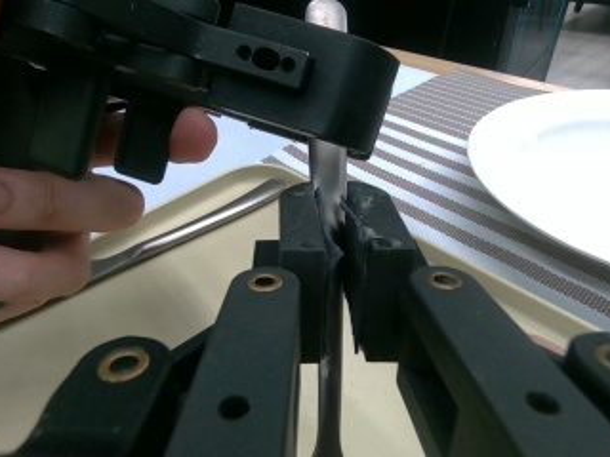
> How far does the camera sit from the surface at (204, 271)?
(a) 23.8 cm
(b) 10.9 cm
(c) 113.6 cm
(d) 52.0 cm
(a)
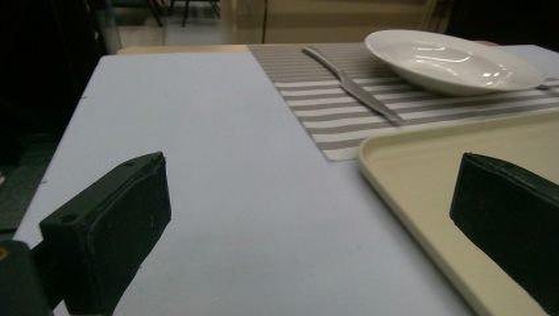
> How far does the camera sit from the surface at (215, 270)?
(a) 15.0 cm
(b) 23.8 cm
(a)
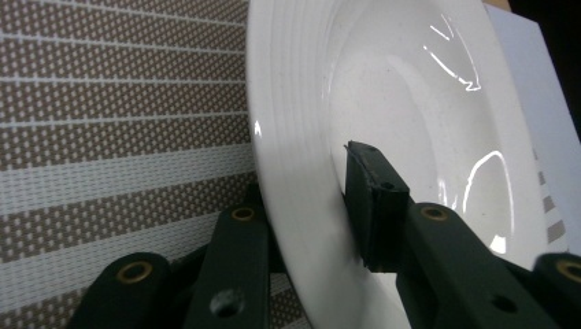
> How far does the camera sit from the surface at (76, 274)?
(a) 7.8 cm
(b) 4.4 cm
(a)
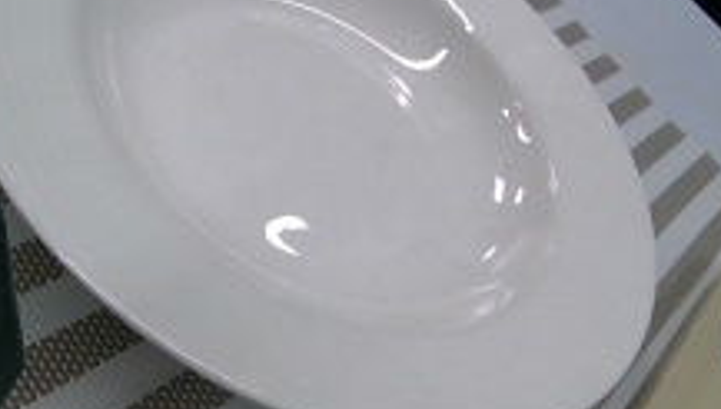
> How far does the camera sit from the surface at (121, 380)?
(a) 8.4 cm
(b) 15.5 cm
(b)
